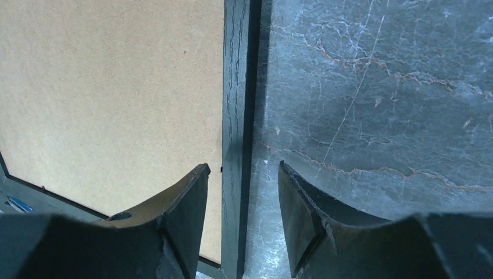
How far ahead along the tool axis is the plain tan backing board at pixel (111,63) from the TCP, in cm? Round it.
7 cm
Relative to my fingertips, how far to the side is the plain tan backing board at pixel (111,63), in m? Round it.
0.09 m to the left
